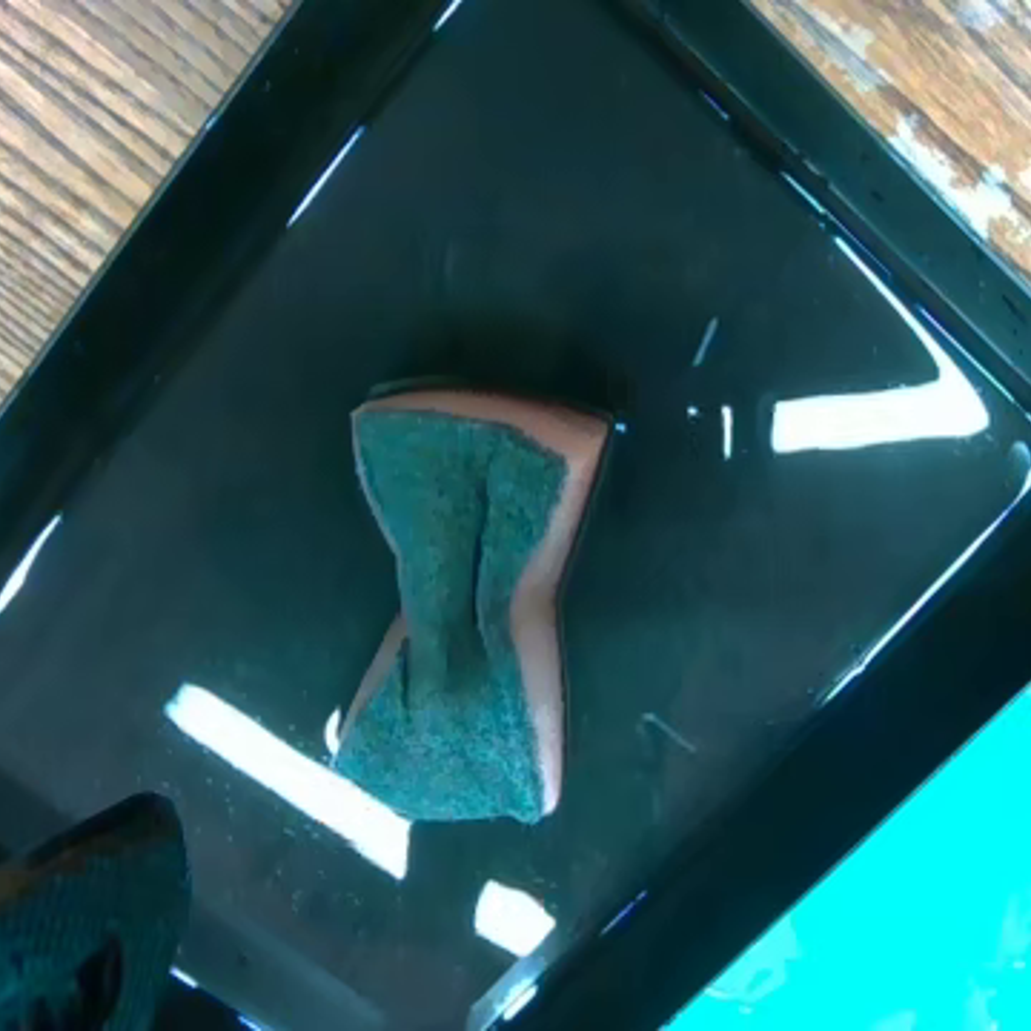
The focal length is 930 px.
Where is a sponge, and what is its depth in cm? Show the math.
Position in the image: (473, 459)
Edges: (459, 819), (481, 393)
Apparent span = √((481 − 459)² + (819 − 393)²) = 427 px
True span ≈ 9.5 cm
Distance = focal length × true span / apparent span = 930 × 9.5 / 427 = 20.7 cm
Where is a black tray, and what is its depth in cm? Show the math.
Position in the image: (557, 199)
Edges: (87, 295), (739, 947)
Apparent span = √((739 − 87)² + (947 − 295)²) = 922 px
True span ≈ 19.3 cm
Distance = focal length × true span / apparent span = 930 × 19.3 / 922 = 19.5 cm
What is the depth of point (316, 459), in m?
0.22
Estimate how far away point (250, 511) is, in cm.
21.9
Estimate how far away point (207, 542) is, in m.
0.22
